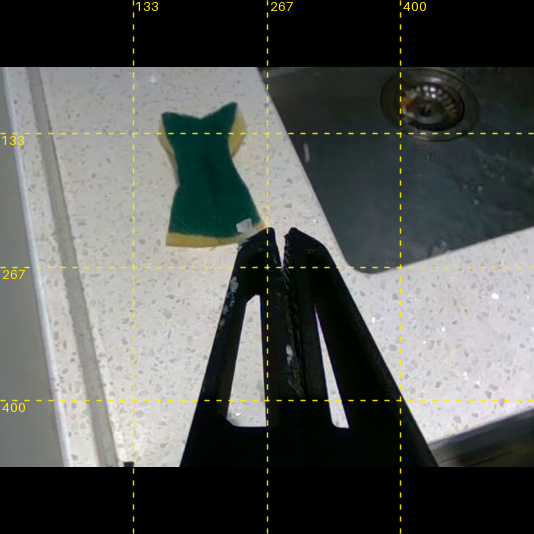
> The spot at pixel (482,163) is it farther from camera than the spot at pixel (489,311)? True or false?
true
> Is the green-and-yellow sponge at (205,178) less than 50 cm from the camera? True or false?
true
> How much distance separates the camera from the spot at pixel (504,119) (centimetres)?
68.1 cm
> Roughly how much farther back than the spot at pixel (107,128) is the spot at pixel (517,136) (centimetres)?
26.7 cm
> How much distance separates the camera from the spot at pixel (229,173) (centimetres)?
36.2 cm
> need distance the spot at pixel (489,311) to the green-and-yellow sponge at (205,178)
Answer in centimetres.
18.8 cm
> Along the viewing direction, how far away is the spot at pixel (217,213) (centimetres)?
35.5 cm
